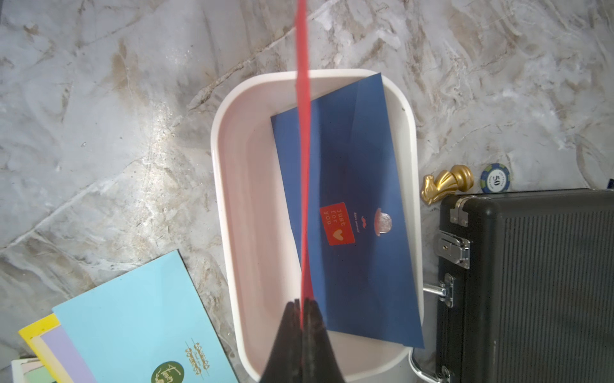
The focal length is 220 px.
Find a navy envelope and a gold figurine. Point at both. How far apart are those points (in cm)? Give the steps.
Navy envelope: at (361, 273), depth ~ 18.9 cm
Gold figurine: at (455, 180), depth ~ 23.8 cm
Offset in the image plane ~ 14.1 cm
Depth offset = 23.8 - 18.9 = 4.9 cm
Straight-line distance = sqrt(offset in the image plane**2 + depth offset**2) = sqrt(14.1**2 + 4.9**2) = 14.9 cm
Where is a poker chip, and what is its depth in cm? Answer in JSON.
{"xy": [495, 174], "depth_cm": 26.5}
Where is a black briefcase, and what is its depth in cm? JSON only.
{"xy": [525, 248], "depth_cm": 20.6}
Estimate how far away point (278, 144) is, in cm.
20.8
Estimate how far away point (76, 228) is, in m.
0.209
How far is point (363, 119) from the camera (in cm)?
16.4
